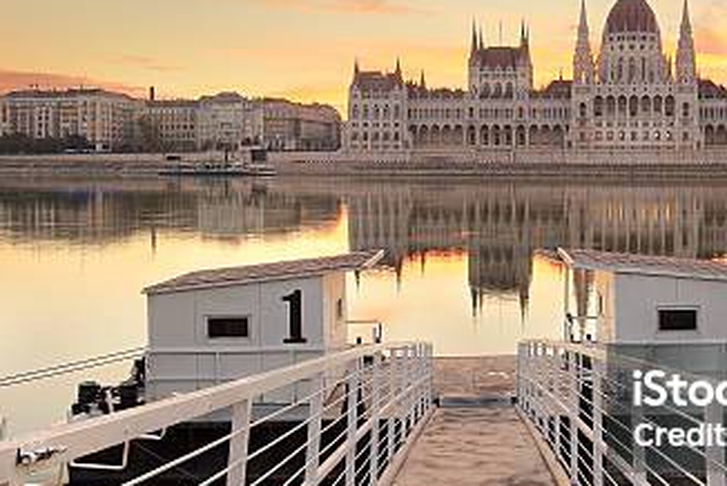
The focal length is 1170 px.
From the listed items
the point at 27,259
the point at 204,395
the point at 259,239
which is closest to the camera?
the point at 204,395

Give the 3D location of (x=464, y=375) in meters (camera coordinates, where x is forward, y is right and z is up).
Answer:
(20.34, 1.77, -2.31)

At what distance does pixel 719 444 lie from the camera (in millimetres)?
3871

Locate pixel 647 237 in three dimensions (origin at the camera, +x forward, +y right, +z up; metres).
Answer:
(69.43, 17.10, 0.34)

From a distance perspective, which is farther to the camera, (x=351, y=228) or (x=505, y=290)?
(x=351, y=228)

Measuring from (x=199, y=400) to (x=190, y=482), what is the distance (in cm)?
1197

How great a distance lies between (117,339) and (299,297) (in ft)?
53.6

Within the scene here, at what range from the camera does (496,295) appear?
4305 centimetres

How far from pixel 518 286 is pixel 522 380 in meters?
30.8

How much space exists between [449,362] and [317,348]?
20.4ft

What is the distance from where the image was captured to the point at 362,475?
8.62 meters

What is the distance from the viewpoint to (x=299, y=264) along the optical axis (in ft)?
58.0

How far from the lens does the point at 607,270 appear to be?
15.7m

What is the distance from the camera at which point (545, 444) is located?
10.00 meters

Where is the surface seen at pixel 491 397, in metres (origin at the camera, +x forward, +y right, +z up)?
(17.78, 1.95, -2.36)

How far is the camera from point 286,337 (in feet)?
53.9

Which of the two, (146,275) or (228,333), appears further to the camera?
(146,275)

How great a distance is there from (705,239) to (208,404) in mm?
66529

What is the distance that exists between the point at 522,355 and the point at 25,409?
9.71 metres

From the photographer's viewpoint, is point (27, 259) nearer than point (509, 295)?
No

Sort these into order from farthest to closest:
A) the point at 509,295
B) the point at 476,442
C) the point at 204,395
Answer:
the point at 509,295
the point at 476,442
the point at 204,395

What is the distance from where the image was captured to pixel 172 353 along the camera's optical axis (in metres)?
16.4

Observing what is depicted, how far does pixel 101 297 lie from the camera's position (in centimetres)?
4262
